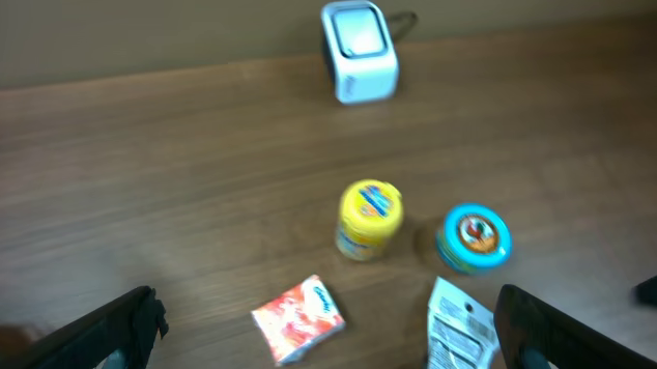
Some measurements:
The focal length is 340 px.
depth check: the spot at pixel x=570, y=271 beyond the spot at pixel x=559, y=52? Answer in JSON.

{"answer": false}

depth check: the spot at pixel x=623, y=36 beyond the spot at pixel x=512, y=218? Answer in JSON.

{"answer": true}

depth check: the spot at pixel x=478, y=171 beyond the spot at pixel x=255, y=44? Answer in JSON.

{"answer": false}

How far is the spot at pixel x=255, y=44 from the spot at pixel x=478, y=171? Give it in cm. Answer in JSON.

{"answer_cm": 38.6}

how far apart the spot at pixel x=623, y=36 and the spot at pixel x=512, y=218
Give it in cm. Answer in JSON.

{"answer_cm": 52.2}

